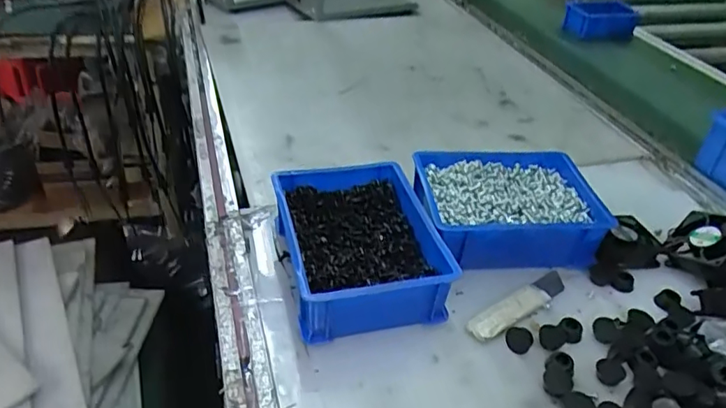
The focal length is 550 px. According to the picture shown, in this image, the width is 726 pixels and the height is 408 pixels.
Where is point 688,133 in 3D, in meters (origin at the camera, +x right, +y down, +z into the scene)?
(0.502, -0.108, 0.846)

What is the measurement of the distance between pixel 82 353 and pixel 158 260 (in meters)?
0.399

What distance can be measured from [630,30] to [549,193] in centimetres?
77.1

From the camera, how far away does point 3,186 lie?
3.747 feet

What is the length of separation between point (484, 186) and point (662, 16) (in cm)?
122.4

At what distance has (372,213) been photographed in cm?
60.2

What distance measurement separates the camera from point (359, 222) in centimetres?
59.4

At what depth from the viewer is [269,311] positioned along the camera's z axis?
0.531 meters

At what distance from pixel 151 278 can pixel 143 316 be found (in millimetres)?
289

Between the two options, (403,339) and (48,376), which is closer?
(403,339)

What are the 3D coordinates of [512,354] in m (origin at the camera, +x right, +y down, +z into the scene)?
(0.136, 0.138, 0.502)

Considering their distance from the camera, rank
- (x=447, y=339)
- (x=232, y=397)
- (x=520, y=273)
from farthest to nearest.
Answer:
(x=520, y=273) → (x=447, y=339) → (x=232, y=397)

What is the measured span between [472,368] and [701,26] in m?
1.495

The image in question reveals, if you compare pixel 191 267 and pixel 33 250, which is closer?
pixel 33 250

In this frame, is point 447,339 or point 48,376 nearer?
point 447,339

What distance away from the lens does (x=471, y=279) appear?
0.584 m

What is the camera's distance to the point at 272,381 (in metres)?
0.462

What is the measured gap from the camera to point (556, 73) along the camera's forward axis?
41.97 inches

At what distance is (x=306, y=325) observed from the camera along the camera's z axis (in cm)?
49.1

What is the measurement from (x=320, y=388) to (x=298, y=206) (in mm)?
195

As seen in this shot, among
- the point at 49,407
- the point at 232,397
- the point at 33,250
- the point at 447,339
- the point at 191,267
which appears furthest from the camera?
the point at 191,267

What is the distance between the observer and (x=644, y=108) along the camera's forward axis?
0.906 metres

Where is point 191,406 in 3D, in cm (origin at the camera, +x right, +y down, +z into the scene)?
(-36.1, 42.8, 115.6)
